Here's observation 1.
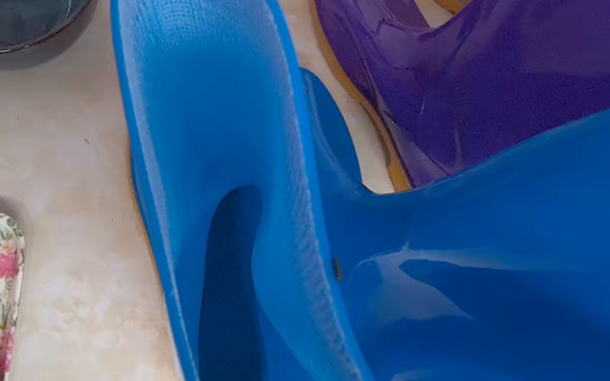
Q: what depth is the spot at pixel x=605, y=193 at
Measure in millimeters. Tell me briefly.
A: Around 155 mm.
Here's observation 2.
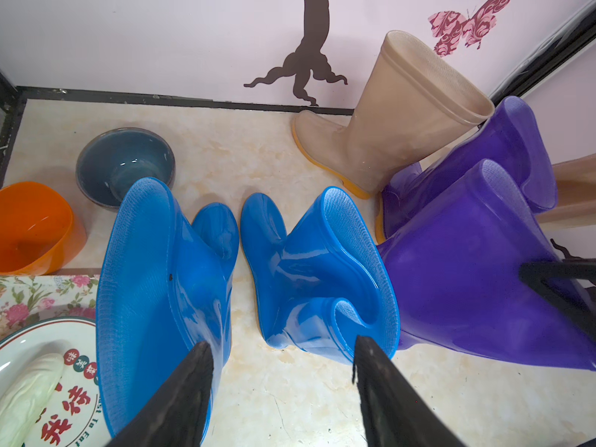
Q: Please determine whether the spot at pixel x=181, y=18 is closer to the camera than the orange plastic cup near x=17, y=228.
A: no
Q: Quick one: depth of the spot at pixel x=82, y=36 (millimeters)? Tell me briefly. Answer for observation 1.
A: Around 348 mm.
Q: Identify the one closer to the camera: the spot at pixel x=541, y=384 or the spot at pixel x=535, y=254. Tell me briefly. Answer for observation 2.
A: The spot at pixel x=535, y=254, by the look of it.
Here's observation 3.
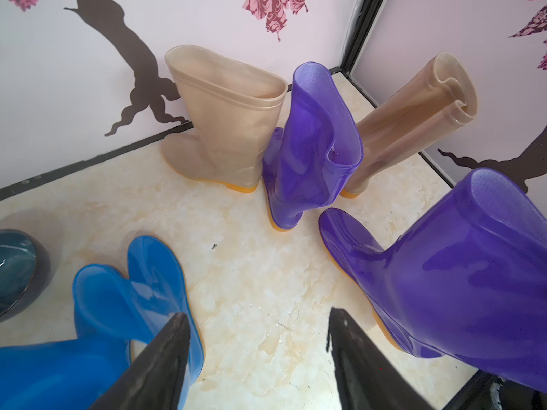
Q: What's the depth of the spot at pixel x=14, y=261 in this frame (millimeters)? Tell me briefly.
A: 379 mm or so.
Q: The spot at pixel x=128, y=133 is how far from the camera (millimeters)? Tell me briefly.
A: 529 mm, roughly.
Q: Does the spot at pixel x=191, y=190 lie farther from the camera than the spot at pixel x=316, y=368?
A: yes
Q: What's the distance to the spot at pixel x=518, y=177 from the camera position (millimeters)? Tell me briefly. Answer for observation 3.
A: Estimated at 562 mm.
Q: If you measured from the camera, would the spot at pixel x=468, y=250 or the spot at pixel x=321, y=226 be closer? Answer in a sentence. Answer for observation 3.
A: The spot at pixel x=468, y=250 is in front.
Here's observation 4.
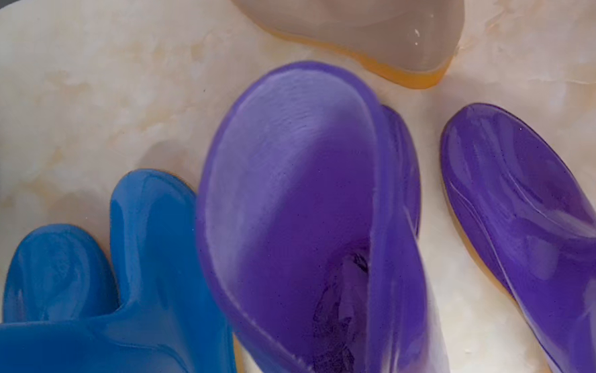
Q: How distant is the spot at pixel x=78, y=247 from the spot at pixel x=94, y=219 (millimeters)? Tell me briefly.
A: Best guess: 50 mm.
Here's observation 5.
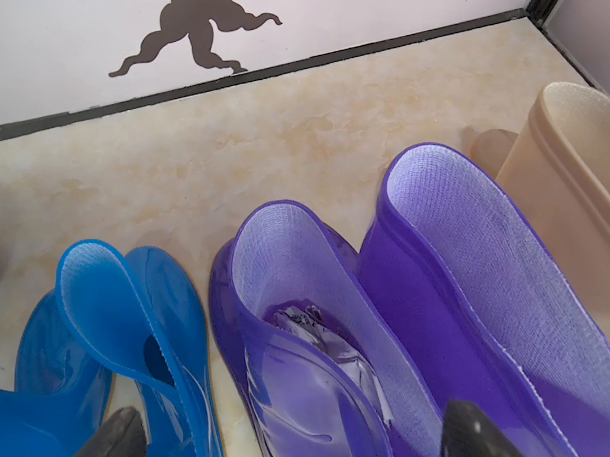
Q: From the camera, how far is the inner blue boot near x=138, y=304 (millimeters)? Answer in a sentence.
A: The inner blue boot near x=138, y=304 sits about 184 mm away.
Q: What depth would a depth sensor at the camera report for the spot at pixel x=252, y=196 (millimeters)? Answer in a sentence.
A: It's 517 mm away.
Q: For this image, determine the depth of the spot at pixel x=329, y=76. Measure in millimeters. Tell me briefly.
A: 615 mm.
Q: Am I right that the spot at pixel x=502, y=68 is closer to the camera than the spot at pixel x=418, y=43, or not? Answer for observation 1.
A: yes
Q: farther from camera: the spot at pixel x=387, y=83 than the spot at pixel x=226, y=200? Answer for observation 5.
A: yes
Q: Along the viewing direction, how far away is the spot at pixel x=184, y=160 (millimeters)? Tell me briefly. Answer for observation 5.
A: About 531 mm.
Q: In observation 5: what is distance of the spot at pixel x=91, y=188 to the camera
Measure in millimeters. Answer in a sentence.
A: That's 502 mm.
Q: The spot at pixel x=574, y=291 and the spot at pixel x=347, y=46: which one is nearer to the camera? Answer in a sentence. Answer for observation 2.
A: The spot at pixel x=574, y=291 is nearer.
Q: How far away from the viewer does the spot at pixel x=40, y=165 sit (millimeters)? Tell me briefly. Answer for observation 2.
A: Close to 396 mm.
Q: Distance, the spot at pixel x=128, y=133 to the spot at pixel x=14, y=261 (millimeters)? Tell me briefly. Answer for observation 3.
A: Estimated: 319 mm.
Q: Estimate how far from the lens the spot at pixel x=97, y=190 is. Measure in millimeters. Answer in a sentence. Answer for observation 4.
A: I'd say 421 mm.
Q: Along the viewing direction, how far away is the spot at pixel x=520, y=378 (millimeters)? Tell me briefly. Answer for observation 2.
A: About 522 mm from the camera.
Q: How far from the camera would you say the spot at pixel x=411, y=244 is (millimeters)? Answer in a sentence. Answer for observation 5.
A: The camera is 207 mm from the spot at pixel x=411, y=244.
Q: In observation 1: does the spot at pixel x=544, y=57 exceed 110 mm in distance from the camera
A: yes
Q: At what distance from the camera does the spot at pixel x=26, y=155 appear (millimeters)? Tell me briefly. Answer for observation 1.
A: Close to 317 mm.
